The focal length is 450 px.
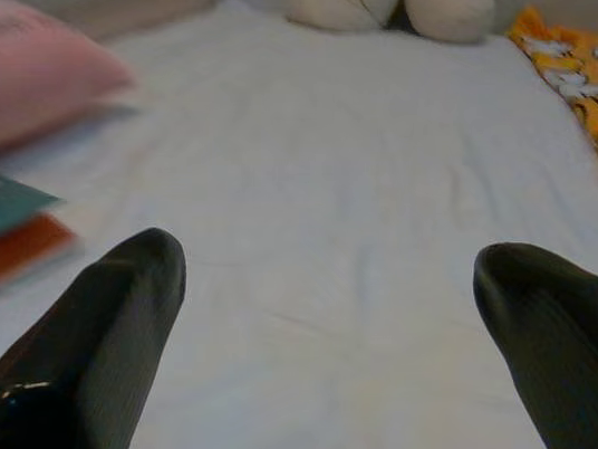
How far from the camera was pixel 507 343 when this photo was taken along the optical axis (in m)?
0.091

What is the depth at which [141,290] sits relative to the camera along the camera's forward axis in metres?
0.076

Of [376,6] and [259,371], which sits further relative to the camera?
[376,6]

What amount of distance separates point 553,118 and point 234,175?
0.477 meters

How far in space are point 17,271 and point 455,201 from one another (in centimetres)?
36.3

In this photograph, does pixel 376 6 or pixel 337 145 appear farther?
pixel 376 6

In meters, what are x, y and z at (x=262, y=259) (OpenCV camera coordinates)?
(-0.027, 0.026, 0.336)

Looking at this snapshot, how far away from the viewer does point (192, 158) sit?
460mm

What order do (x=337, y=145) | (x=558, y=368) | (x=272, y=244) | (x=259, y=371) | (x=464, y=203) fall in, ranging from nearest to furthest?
(x=558, y=368), (x=259, y=371), (x=272, y=244), (x=464, y=203), (x=337, y=145)

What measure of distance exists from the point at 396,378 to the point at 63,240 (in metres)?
0.242

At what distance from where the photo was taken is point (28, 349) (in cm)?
6.1

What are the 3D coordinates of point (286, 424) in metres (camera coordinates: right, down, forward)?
(-0.007, 0.104, 0.237)

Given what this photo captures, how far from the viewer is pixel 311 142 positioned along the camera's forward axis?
0.513 m

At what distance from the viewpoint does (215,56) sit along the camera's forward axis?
31.17 inches

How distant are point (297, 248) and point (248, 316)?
0.079 meters

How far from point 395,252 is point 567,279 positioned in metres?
0.281

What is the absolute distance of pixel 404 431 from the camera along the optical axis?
23.9 cm

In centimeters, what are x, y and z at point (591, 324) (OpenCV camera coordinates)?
(4.3, 1.5, 6.7)

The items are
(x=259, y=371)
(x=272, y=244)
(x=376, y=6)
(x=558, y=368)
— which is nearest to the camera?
(x=558, y=368)

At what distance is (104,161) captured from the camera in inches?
17.31

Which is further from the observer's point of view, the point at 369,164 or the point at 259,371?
the point at 369,164

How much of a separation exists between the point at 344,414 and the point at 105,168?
1.050 feet

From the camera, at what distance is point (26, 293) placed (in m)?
0.290
